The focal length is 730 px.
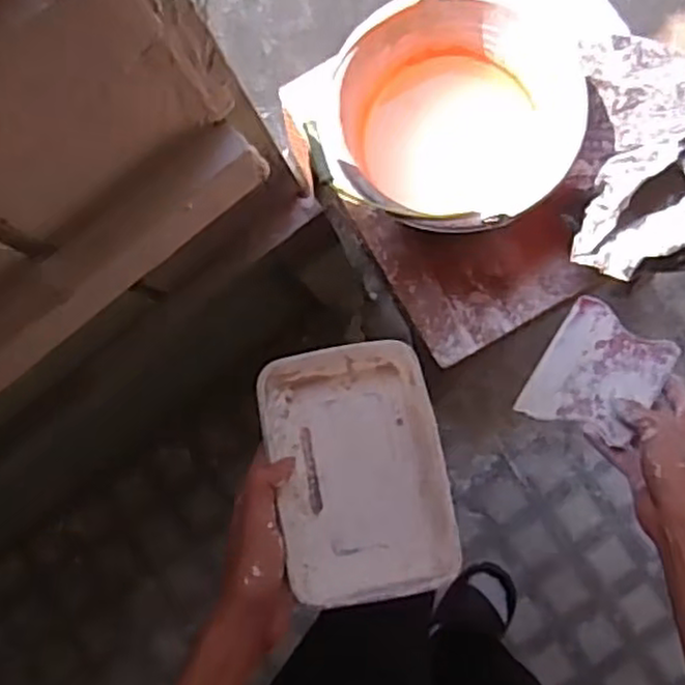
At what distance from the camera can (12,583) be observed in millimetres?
1422

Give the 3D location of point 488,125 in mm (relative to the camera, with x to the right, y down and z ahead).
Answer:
(179, -265, 894)

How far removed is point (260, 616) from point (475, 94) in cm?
70.7

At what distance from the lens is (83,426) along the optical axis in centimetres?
139.1

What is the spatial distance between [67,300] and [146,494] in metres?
0.861

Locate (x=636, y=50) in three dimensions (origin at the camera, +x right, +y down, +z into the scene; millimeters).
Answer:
(337, -334, 835)

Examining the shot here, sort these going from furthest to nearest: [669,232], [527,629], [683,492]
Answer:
1. [527,629]
2. [669,232]
3. [683,492]

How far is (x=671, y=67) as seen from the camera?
824 mm

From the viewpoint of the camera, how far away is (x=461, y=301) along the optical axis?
96.4cm

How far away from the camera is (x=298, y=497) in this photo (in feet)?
1.709

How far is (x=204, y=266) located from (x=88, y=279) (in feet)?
0.834

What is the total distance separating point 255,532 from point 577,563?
3.493ft

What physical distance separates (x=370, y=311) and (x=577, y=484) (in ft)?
1.666

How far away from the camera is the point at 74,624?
56.66 inches

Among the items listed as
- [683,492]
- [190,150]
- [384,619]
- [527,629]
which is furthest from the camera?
[527,629]

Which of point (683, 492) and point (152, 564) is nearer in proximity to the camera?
point (683, 492)

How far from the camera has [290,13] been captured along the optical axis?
148.2cm

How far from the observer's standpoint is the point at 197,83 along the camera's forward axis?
1.786 ft

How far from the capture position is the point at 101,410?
139.3 centimetres

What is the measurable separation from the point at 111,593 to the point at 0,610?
20.9 cm

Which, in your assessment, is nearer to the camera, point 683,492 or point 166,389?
point 683,492

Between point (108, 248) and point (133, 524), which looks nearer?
point (108, 248)

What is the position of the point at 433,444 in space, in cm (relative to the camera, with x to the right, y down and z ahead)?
(6.2, 6.9, 50.1)
